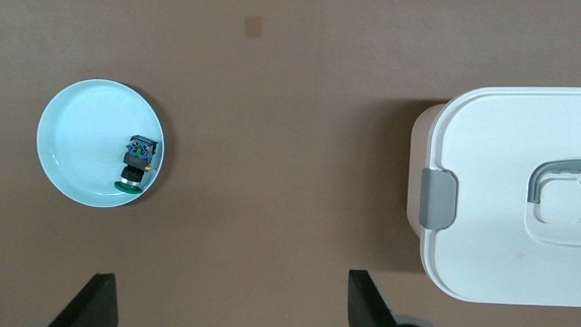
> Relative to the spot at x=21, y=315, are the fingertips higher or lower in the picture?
The fingertips are higher in the picture.
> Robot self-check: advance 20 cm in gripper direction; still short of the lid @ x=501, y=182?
yes
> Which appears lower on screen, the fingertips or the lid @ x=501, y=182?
In the picture, the fingertips appear lower than the lid @ x=501, y=182.
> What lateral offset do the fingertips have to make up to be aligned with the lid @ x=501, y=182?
About 265 mm to the right.
